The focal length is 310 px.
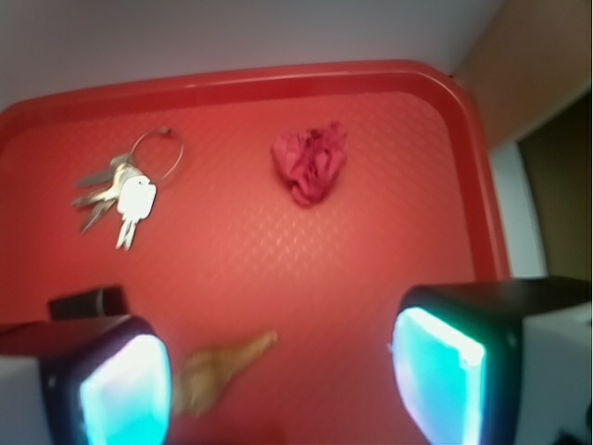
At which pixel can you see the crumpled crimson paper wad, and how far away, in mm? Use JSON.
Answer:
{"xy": [311, 162], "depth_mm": 191}

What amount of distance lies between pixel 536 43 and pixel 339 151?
12.6 centimetres

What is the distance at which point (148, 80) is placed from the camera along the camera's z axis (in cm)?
22.8

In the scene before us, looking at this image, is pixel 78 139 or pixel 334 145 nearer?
pixel 334 145

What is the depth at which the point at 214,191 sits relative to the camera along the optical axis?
22.3 cm

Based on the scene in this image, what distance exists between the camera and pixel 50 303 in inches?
7.71

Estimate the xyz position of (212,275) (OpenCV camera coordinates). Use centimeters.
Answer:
(-4.8, 3.4, 21.2)

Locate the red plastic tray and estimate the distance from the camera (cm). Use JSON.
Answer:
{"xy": [467, 138], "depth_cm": 21.2}

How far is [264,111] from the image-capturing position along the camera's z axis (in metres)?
0.234

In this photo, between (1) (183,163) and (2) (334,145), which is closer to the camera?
(2) (334,145)

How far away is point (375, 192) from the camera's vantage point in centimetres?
22.1

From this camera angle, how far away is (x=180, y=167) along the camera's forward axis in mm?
227

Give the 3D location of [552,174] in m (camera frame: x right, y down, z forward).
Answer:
(0.196, -0.038, 0.204)

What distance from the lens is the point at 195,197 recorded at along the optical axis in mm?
223

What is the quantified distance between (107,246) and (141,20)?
0.152 m

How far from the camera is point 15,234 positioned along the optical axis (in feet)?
0.717

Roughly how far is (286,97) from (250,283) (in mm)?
143

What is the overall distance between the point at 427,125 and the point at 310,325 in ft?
0.563
